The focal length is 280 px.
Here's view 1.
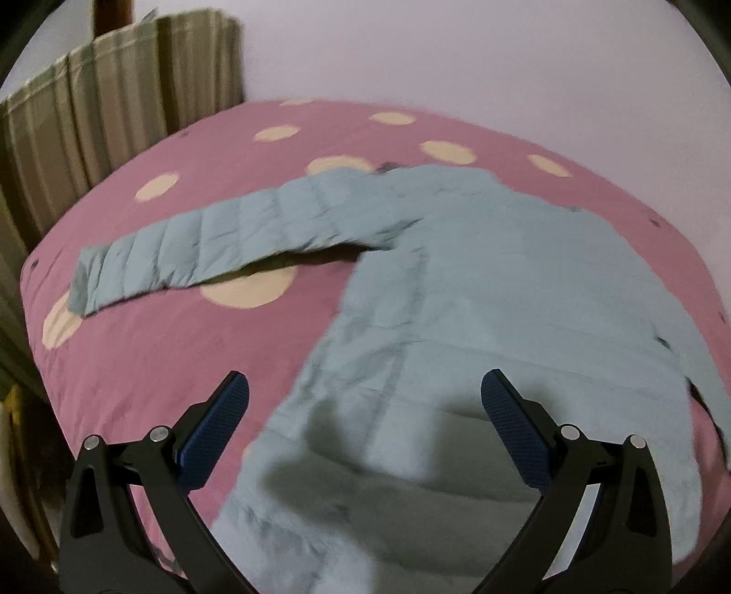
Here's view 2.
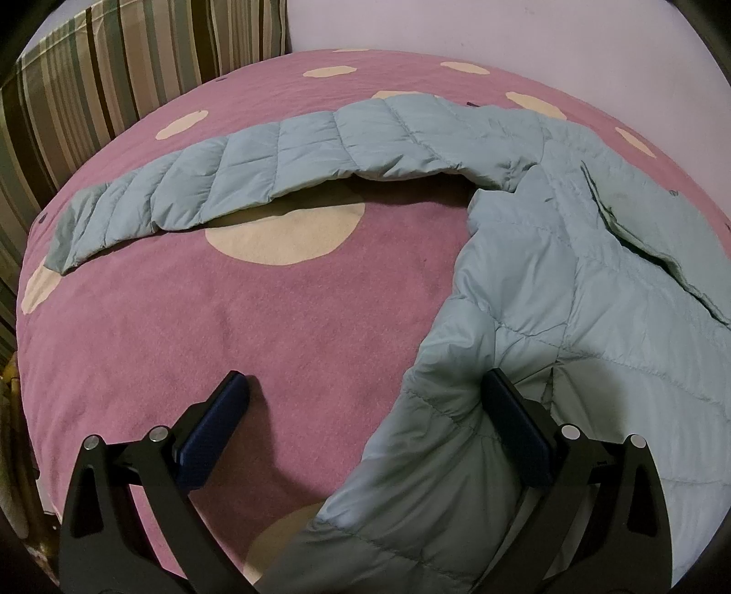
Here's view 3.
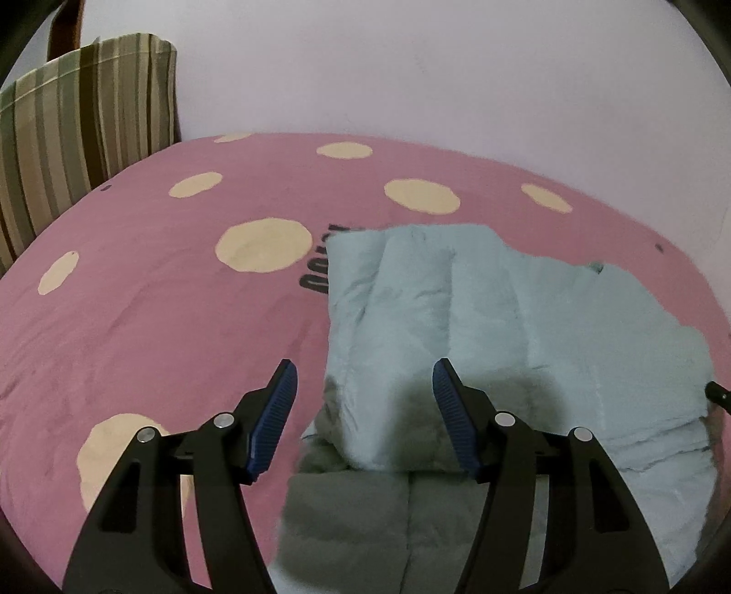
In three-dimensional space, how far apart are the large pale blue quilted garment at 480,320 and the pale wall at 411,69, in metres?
Around 0.572 metres.
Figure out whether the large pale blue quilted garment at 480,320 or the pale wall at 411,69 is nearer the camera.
The large pale blue quilted garment is nearer.
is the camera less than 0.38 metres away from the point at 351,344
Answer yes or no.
Yes.
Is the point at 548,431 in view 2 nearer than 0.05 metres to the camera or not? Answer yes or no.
No.
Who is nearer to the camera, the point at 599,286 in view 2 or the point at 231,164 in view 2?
The point at 599,286 in view 2 is in front.
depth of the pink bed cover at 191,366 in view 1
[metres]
The pink bed cover at 191,366 in view 1 sits about 0.193 metres away.
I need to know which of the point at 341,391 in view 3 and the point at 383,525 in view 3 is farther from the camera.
the point at 341,391 in view 3
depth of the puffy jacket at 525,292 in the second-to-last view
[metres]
The camera is 0.110 metres from the puffy jacket at 525,292 in the second-to-last view.
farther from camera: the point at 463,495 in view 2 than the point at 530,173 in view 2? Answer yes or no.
No.
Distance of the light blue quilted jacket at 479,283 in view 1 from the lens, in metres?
I'd say 0.234 metres.
